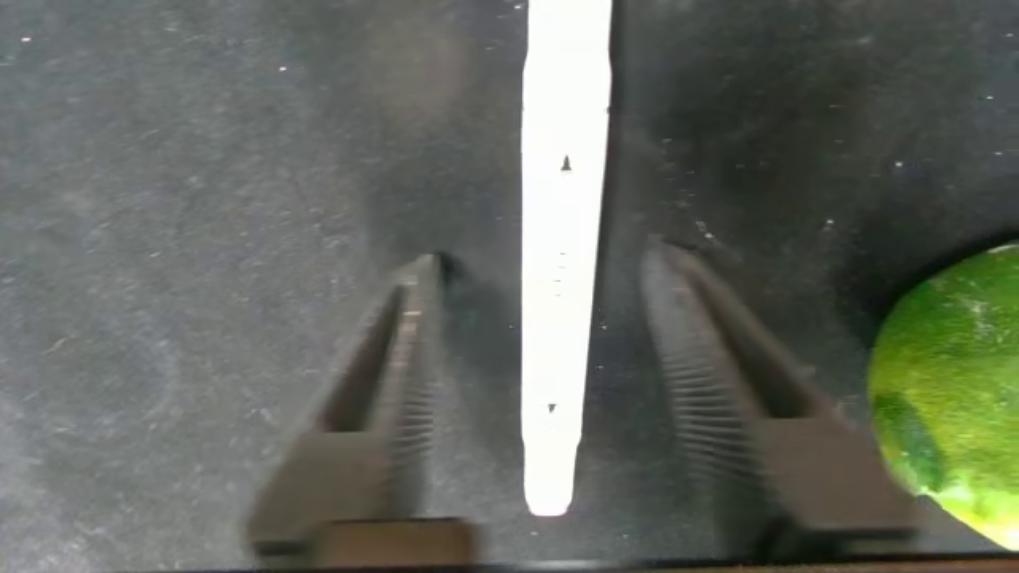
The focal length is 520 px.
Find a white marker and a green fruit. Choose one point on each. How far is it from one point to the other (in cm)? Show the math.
White marker: at (567, 70), depth ~ 9.8 cm
Green fruit: at (946, 350), depth ~ 9.7 cm
Gap across the image ~ 9.0 cm
Depth gap = 9.8 - 9.7 = 0.1 cm
Total distance = sqrt(gap across the image**2 + depth gap**2) = sqrt(9.0**2 + 0.1**2) = 9.0 cm
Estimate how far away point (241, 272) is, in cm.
12.5
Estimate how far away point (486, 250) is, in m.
0.12
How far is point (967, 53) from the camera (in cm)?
9.7
